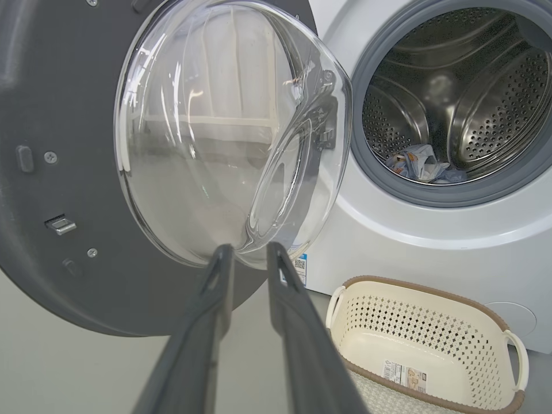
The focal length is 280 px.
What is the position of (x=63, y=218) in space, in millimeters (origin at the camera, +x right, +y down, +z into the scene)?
(-123, 7, 153)

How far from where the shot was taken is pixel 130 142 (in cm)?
16.9

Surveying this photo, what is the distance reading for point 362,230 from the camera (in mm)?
545

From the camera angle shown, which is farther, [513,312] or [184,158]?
[513,312]

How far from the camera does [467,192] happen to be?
1.512ft

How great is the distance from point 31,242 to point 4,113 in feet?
0.221

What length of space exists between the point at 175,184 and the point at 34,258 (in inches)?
3.61

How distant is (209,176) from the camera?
0.698ft

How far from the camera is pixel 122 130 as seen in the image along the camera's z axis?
16.7 cm

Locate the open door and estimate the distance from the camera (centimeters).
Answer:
[6, 143], 12.4 centimeters

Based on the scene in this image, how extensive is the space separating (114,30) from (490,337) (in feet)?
2.097

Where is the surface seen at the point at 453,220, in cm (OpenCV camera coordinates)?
(30.2, 2.3, 48.9)

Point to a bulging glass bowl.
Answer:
(212, 132)

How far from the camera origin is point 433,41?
625 mm

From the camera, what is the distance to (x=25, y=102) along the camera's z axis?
0.128 m

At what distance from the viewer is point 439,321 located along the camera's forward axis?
53.7cm

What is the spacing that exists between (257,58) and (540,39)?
382 mm

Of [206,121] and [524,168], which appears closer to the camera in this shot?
[206,121]

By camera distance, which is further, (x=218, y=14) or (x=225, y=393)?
(x=225, y=393)
